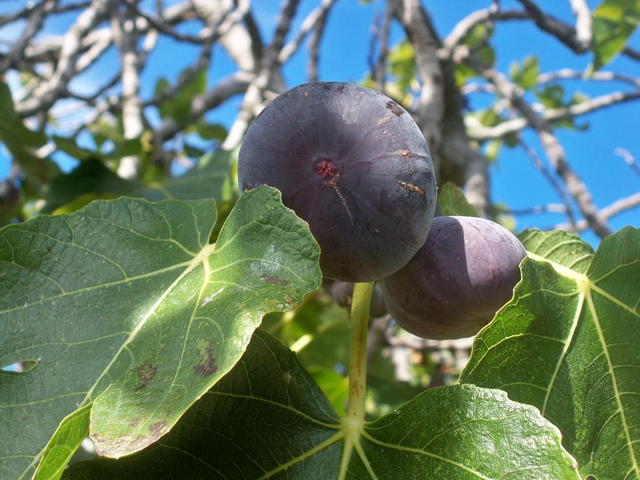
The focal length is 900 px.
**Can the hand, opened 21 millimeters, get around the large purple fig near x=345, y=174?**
No.

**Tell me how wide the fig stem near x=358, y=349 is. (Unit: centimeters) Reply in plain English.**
Side to side, the width of the fig stem near x=358, y=349 is about 0.4 centimeters.

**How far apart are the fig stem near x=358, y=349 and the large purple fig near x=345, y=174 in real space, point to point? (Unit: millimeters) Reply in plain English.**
Between the fig stem near x=358, y=349 and the large purple fig near x=345, y=174, the distance is 51 millimeters.

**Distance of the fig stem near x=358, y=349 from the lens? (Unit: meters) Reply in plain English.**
The camera sees the fig stem near x=358, y=349 at a depth of 0.242 meters.

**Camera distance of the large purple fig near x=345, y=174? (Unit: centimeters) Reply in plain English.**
The depth of the large purple fig near x=345, y=174 is 22.0 centimeters.

